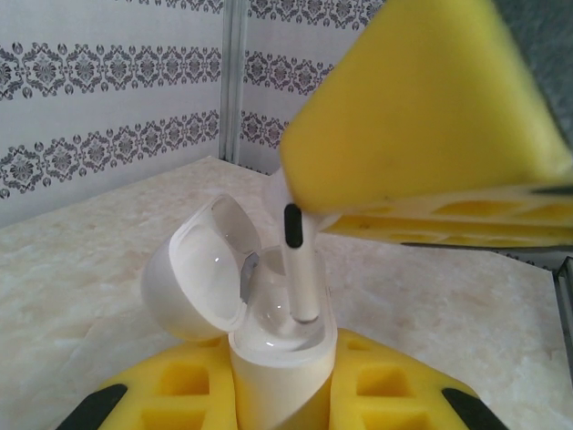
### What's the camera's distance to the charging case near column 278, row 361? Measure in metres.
0.062 metres

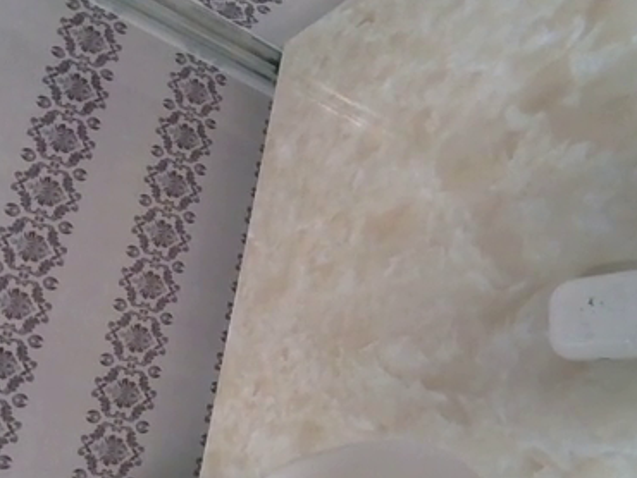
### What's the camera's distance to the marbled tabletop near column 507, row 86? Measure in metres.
0.501 metres

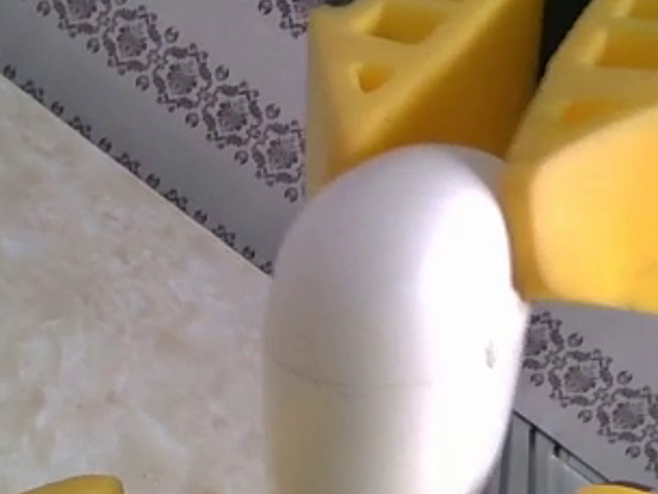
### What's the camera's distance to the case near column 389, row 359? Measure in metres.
0.075 metres

